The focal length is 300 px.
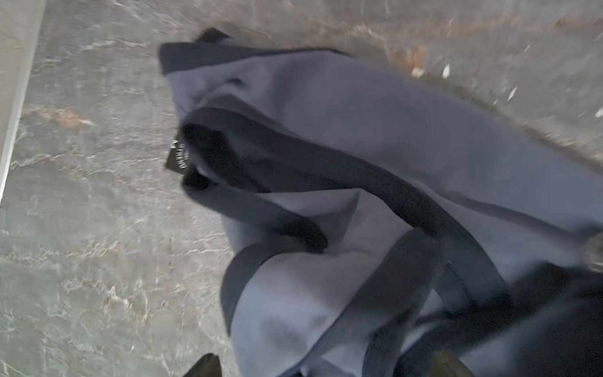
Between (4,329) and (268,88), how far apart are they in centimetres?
29.7

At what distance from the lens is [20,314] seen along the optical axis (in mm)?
256

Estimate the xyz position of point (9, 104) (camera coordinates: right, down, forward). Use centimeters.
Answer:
(-22.9, -6.1, 25.9)

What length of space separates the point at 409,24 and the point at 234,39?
10.4 cm

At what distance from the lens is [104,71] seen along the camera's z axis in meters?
0.23

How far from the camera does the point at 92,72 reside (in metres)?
0.23

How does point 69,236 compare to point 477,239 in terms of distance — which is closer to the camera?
point 477,239

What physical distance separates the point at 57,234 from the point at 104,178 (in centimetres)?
6.3

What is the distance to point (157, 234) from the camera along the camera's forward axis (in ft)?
0.70

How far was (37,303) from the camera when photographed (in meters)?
0.25

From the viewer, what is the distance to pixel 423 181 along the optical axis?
0.505 feet

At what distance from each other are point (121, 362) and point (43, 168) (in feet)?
0.49

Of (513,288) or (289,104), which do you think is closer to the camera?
(513,288)

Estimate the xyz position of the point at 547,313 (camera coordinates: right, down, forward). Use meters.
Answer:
(0.115, 0.055, 0.125)

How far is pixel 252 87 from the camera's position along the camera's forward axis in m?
0.17

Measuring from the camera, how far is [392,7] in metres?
0.16

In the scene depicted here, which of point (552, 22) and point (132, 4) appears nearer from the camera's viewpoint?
point (552, 22)

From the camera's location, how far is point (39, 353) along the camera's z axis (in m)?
0.25

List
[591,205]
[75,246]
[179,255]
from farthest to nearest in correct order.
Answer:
[75,246] → [179,255] → [591,205]

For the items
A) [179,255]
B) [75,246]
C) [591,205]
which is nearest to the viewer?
[591,205]

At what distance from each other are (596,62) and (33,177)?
0.37 m

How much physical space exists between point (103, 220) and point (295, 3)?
0.631 ft

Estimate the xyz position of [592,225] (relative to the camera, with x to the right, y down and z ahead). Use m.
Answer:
(0.140, 0.016, 0.130)
